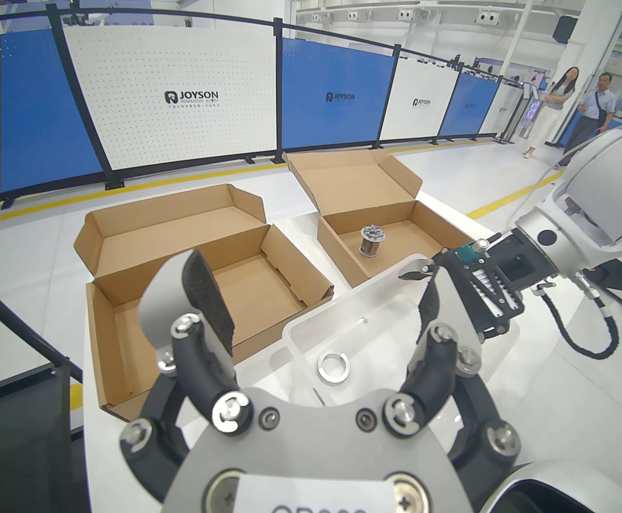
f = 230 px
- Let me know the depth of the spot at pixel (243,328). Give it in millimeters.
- 393 millimeters
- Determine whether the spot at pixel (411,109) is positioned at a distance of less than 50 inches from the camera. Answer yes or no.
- no
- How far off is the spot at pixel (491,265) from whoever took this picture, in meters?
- 0.182 meters
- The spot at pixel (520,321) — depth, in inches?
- 17.7 inches
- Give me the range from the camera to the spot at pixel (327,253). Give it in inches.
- 21.6 inches
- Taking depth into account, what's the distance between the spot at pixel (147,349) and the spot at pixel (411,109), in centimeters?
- 320.9 centimeters
